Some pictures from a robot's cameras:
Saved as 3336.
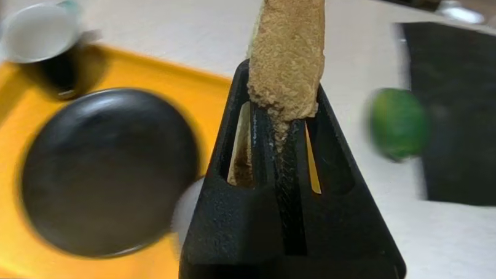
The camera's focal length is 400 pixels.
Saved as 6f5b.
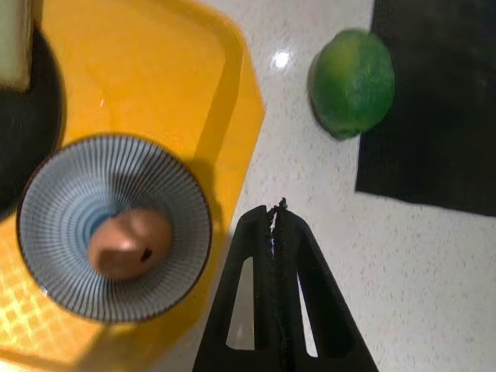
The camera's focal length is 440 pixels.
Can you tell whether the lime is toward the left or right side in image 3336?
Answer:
right
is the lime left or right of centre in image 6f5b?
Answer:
right
